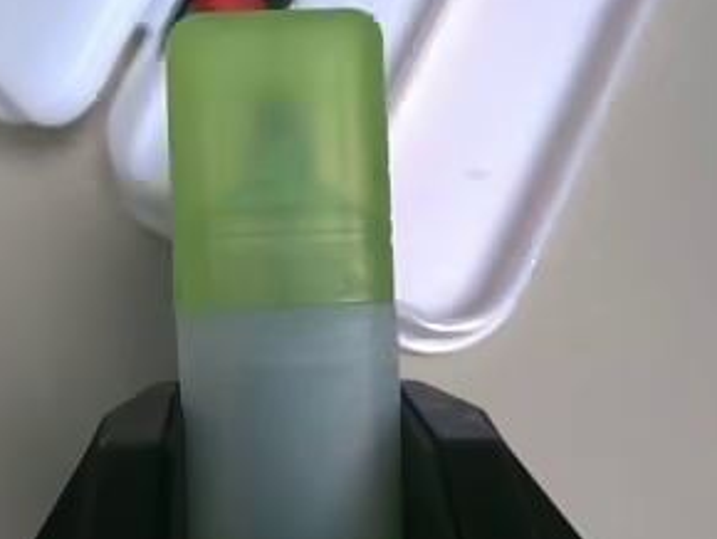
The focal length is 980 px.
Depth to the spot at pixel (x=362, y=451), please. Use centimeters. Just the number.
10.3
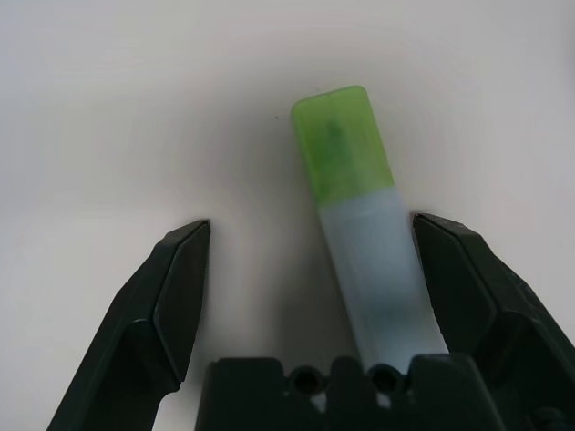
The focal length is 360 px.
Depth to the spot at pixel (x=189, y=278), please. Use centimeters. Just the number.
10.1
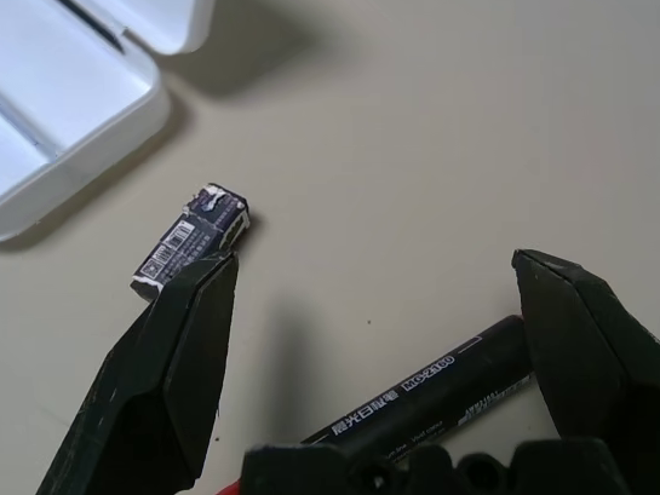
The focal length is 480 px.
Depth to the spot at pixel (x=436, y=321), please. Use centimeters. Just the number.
15.3
